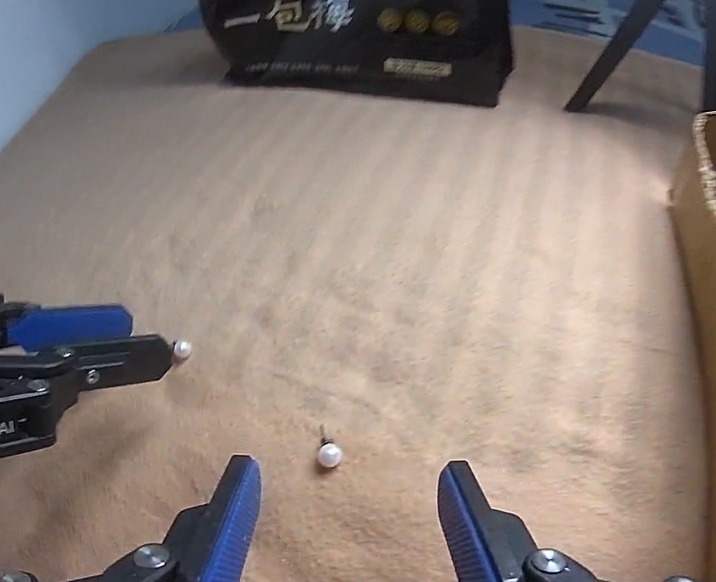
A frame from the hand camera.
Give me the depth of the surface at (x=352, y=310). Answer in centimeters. roughly 21.8 centimetres
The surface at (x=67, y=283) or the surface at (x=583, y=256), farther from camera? the surface at (x=67, y=283)
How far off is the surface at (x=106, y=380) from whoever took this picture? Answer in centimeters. roughly 15.5 centimetres
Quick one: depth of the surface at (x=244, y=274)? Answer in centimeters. roughly 24.2 centimetres
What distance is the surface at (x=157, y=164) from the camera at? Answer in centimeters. roughly 32.5 centimetres
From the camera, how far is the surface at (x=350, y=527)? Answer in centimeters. roughly 15.8 centimetres
